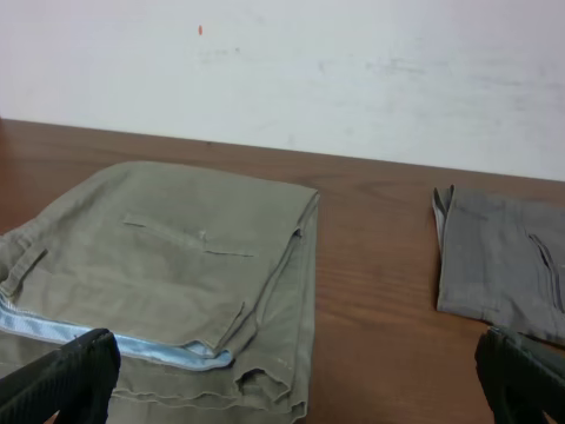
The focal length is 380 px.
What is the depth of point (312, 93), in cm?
55.5
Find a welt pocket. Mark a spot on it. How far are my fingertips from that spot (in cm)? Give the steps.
Where the fingertips would meet: pixel (295, 348), depth ~ 9.5 cm
Welt pocket: pixel (187, 239), depth ~ 34.8 cm
Forward = object depth - fingertip depth = 34.8 - 9.5 = 25.3 cm
Right of the fingertips ~ -10.1 cm
Down from the fingertips ~ -0.9 cm
Straight-line distance = sqrt(forward**2 + right**2 + down**2) = sqrt(25.3**2 + (-10.1)**2 + (-0.9)**2) = 27.3 cm
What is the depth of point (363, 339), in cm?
30.5
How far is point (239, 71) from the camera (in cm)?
54.7
